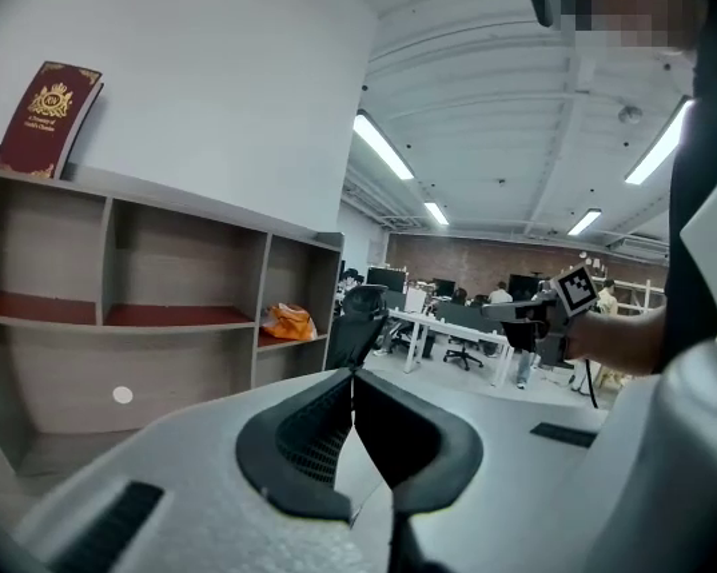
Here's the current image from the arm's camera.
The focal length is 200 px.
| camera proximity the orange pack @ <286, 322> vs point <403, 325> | The orange pack @ <286, 322>. |
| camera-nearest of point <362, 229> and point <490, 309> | Point <490, 309>. |
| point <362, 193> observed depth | 3.8 metres. |
